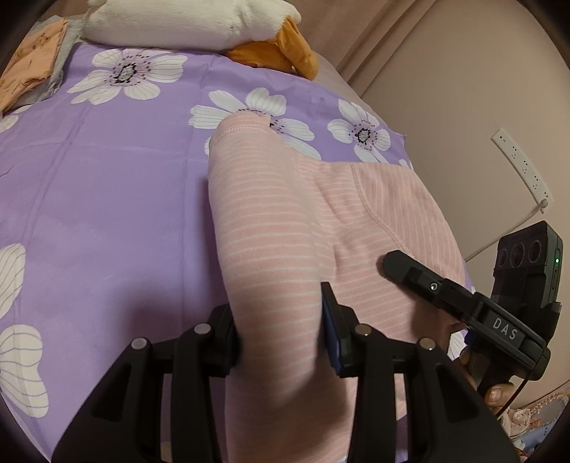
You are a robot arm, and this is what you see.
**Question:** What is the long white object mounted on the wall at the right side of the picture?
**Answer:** A power strip

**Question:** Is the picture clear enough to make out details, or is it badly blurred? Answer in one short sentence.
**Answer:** The picture is clear enough to make out details.

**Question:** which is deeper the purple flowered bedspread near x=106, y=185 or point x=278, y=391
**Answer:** The purple flowered bedspread near x=106, y=185.

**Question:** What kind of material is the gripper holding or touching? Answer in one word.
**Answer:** Fabric

